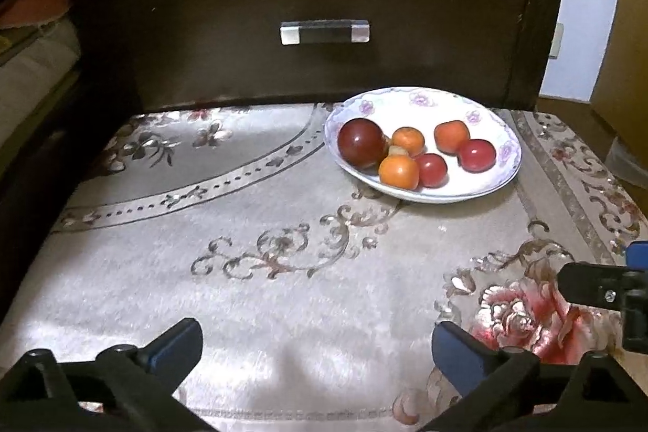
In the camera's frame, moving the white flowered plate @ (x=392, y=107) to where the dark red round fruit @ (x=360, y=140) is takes 4.5cm left, 5.8cm down and 8.8cm back.
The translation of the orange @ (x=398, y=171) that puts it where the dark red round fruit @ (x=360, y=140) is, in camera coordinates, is 2.8cm left, 2.5cm up and 0.8cm forward.
